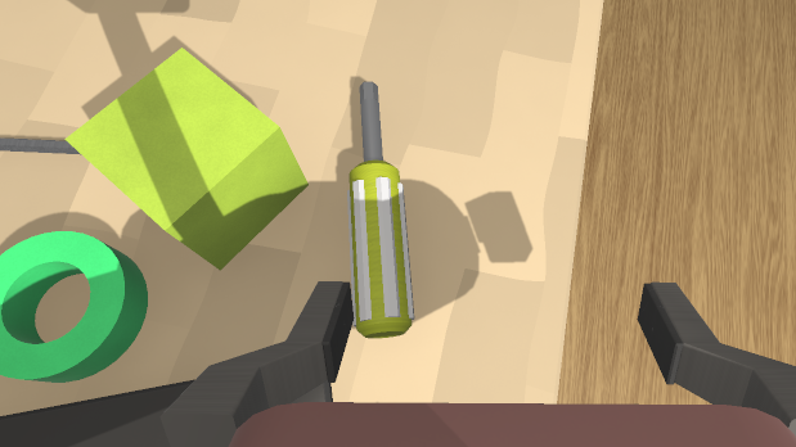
> hey which is nearer the gripper tips, the screwdriver at pixel [378, 234] or the roll of tape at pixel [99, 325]? Reply in plain English.
The screwdriver is nearest.
> How far apart sideways are the gripper tips and the block, and in what direction in millimeters? Reply in plain English.
For the block: 107 millimetres left.
> In gripper coordinates, how is the driver bit at pixel [34, 145] offset from the fingertips in millimeters? Reply in plain English.
The driver bit at pixel [34, 145] is 204 millimetres left, 18 millimetres up and 91 millimetres forward.
